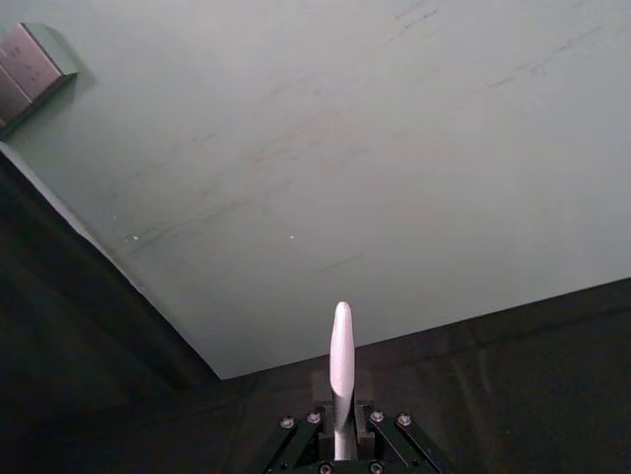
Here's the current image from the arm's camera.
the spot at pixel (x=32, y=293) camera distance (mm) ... 787
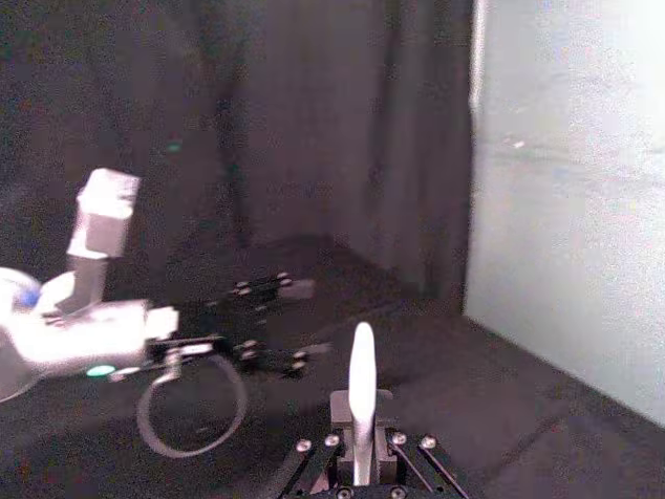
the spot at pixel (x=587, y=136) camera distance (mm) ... 655
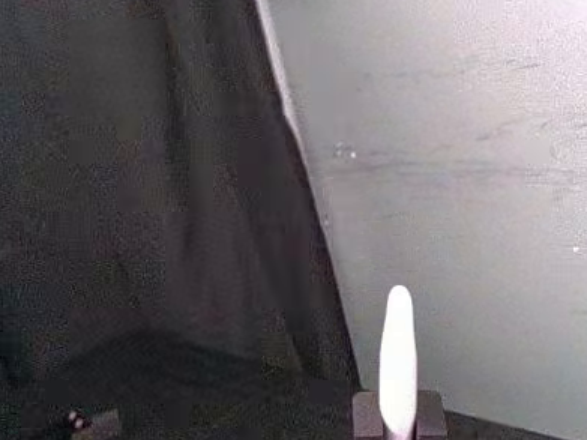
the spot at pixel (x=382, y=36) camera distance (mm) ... 796
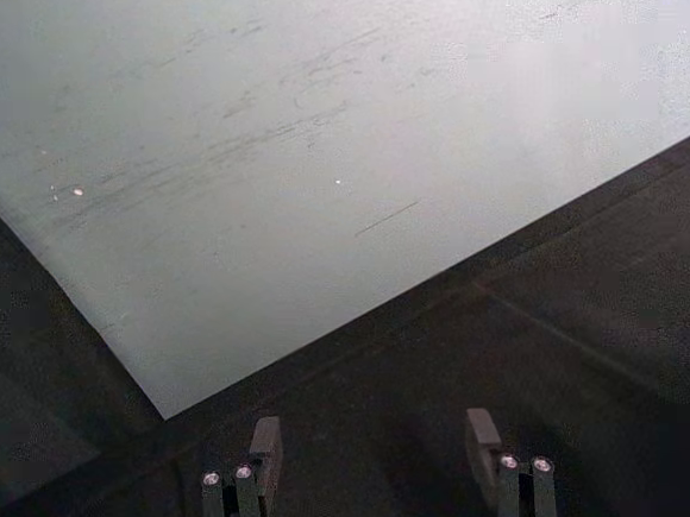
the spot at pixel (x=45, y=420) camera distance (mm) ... 594
